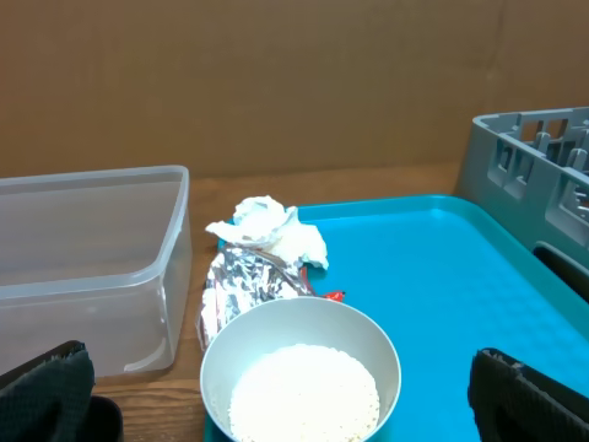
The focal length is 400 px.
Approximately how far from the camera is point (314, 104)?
0.582 meters

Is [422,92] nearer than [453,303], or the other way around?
[453,303]

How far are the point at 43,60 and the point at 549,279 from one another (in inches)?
25.88

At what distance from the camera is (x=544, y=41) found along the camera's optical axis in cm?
56.4

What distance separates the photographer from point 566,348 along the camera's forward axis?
12.03 inches

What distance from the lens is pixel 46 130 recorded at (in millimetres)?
579

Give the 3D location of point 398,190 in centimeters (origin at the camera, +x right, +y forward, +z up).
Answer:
(14.4, 56.1, 4.2)

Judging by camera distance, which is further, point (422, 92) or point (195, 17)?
point (422, 92)

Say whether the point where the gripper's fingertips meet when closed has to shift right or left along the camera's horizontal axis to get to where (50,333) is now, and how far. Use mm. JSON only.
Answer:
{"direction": "left", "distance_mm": 160}

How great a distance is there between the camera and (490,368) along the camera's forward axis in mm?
89

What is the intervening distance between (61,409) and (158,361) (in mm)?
230

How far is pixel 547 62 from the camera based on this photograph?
579 millimetres

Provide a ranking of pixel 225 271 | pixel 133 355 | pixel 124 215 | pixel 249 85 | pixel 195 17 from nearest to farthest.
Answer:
pixel 133 355 → pixel 225 271 → pixel 124 215 → pixel 195 17 → pixel 249 85

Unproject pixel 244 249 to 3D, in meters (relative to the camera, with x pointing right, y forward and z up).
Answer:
(-0.044, 0.347, -0.025)

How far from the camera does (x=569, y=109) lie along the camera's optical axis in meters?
0.500

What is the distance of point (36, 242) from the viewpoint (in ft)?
1.332

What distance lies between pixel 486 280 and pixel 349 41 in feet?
1.179

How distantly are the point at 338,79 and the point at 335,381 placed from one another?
43.0 centimetres

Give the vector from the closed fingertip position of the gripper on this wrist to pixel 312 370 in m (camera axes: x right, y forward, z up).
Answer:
(0.016, 0.185, -0.071)

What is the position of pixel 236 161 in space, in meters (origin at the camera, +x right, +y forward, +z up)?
(-0.091, 0.617, 0.092)

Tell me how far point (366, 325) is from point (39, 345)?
0.738 ft

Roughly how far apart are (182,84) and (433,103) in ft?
1.203

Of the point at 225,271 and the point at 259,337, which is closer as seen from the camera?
the point at 259,337

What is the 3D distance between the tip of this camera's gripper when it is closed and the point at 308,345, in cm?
21.3

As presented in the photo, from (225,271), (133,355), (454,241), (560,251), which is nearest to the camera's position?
(133,355)

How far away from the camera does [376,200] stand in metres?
0.492

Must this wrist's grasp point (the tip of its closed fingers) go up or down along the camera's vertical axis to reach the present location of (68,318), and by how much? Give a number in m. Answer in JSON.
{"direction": "down", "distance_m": 0.030}
